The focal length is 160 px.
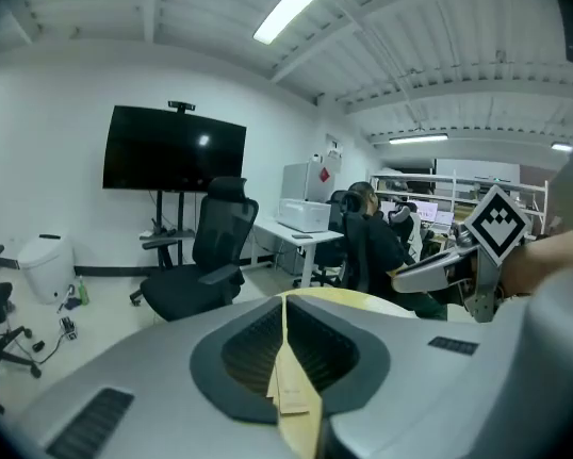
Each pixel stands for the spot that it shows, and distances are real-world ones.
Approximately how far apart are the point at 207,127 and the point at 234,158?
528 millimetres

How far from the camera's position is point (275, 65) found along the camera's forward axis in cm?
220.1

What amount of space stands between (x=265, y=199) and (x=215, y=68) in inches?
102.59

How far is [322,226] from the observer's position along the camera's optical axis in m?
1.859

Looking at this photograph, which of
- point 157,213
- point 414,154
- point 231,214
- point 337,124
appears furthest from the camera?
point 414,154

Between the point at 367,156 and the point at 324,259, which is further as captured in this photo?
the point at 367,156

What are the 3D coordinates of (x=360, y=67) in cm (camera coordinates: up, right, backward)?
(303.1, 141.9, -198.1)

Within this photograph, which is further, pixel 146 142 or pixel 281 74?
pixel 281 74

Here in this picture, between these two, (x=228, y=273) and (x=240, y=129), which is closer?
(x=228, y=273)

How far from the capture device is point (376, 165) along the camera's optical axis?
204.30 inches

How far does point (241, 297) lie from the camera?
2.208 metres

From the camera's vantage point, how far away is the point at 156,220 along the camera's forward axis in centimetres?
194.8

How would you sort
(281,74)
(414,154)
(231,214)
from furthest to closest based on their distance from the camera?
(414,154), (281,74), (231,214)

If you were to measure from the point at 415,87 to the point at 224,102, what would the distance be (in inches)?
153.79

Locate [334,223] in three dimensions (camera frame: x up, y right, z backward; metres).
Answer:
(0.095, 0.773, -2.501)

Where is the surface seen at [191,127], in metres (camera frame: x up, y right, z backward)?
(1.196, -1.157, -1.528)

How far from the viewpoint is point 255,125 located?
2.549 meters

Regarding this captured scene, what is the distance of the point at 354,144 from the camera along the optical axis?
411.7cm

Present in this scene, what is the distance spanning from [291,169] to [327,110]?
2.038 m

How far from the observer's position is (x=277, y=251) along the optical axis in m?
3.257

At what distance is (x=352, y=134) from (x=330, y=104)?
45.49 inches

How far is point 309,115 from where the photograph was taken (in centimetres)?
322.9

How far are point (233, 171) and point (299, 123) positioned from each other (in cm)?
225.1
